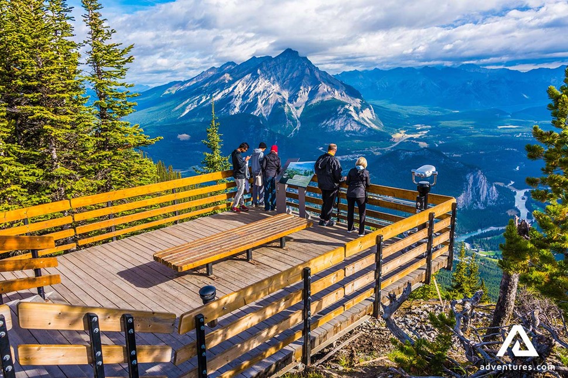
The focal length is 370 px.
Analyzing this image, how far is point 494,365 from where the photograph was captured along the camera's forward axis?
539 centimetres

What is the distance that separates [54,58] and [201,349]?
15177 mm

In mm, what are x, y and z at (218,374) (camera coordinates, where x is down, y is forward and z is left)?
(2427, 4891, 856)

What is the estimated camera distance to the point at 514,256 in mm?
6023

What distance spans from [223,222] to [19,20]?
12181mm

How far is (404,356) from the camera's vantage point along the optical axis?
5680 millimetres

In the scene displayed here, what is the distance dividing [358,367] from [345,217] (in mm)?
4892

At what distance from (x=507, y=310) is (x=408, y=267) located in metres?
3.94

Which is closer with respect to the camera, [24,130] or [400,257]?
[400,257]

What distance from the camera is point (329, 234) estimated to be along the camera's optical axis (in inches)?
383

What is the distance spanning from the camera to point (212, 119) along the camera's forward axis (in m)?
33.2

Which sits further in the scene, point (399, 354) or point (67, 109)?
point (67, 109)

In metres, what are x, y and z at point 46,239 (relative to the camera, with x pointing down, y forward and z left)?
(0.81, 5.92, 3.77)

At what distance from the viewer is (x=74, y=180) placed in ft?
51.4

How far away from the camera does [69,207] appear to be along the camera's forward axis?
8188mm

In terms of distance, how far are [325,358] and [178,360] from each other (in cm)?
322

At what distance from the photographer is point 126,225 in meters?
19.5

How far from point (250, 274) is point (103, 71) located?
16433mm

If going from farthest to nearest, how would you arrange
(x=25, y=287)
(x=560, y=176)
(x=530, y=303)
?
(x=530, y=303)
(x=560, y=176)
(x=25, y=287)

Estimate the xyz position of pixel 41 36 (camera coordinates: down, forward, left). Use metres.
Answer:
(-5.90, 14.44, 9.38)

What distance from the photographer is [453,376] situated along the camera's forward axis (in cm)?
573

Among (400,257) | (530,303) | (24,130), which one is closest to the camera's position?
(400,257)

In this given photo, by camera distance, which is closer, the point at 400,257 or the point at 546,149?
the point at 400,257
